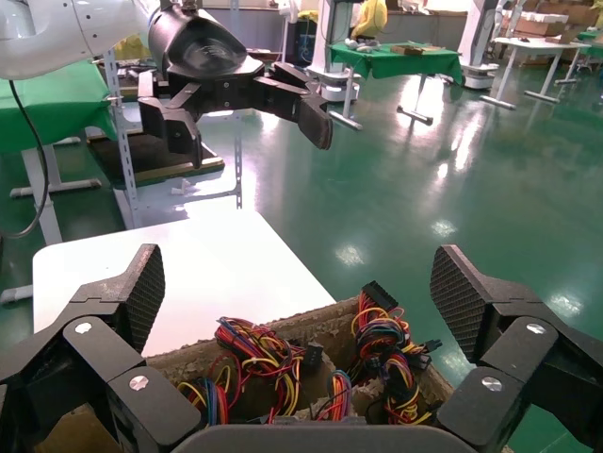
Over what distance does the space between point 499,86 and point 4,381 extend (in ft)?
18.611

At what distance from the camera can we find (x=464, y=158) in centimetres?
323.4

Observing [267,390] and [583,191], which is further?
[583,191]

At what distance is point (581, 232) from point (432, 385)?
252.4cm

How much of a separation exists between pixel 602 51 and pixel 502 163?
3507 mm

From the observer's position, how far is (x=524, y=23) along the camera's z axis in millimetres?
5323

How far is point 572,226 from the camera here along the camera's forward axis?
2.517 meters

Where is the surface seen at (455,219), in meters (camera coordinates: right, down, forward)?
(0.891, -0.040, 2.467)

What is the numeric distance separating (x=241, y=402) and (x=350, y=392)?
129mm

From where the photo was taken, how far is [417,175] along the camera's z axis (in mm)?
2917

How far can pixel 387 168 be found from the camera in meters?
2.986

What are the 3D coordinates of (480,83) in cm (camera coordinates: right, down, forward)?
(212.6, -171.0, 509.4)

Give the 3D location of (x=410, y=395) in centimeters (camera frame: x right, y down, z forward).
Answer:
(10.0, 15.8, 38.8)

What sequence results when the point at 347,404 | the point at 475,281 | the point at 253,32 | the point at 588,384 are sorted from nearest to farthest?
the point at 588,384, the point at 475,281, the point at 347,404, the point at 253,32

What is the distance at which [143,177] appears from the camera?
169.1 cm

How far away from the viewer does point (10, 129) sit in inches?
49.12

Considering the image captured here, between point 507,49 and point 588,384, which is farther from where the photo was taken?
point 507,49

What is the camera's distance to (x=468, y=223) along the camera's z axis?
245.6 cm

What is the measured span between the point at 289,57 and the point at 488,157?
2.747m

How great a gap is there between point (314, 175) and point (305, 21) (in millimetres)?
2755

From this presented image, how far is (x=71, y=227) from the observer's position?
1.991 meters

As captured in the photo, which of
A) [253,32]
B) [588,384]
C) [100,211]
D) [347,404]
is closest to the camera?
[588,384]

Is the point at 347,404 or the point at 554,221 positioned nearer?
the point at 347,404
